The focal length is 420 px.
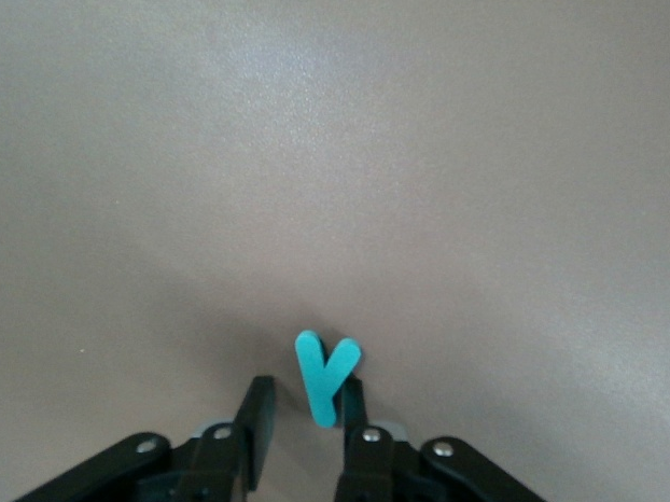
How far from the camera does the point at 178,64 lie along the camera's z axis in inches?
6.19

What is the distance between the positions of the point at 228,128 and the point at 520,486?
0.144m

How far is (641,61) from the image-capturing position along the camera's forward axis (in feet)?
0.487

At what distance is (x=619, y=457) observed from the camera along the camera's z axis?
155 mm

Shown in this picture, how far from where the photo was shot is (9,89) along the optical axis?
0.527ft

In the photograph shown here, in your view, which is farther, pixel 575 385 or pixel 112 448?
pixel 575 385

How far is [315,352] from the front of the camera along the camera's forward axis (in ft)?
0.500

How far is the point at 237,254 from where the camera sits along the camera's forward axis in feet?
0.522

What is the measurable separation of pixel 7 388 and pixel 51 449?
0.100 ft

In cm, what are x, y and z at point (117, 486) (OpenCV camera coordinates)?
(-5.1, 5.5, 9.7)

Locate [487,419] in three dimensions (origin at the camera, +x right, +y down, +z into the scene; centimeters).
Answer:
(5.8, 6.4, 15.7)

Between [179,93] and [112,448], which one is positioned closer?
[112,448]

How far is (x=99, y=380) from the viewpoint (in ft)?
0.538

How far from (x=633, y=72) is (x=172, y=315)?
0.193 meters

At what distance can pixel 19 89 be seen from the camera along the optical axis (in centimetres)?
16.0

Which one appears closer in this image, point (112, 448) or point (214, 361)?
point (112, 448)

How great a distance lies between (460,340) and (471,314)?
1.1 centimetres

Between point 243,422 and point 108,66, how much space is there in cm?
14.0

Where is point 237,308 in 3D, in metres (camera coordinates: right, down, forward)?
(-0.037, 0.022, 0.160)

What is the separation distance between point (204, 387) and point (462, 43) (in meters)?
0.162

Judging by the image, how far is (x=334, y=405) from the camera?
0.157 metres
